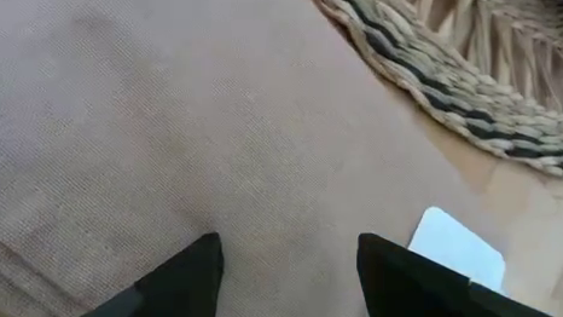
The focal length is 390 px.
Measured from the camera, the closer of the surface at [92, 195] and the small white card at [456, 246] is the surface at [92, 195].
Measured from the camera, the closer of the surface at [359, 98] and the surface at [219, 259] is the surface at [219, 259].
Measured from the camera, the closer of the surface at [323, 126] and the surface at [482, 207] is the surface at [323, 126].
